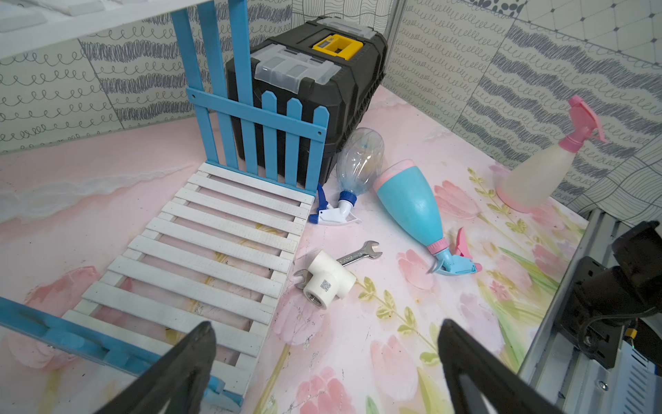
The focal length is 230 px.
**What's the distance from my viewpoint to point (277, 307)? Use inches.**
The depth is 11.7 in.

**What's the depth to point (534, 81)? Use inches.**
Roughly 22.6 in from the viewpoint.

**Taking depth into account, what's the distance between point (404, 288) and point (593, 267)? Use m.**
Around 0.378 m, point to point.

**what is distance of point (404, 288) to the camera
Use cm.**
35.4 cm, roughly.

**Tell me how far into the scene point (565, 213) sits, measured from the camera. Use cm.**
Its depth is about 53.3 cm.

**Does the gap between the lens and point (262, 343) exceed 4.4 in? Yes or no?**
Yes.

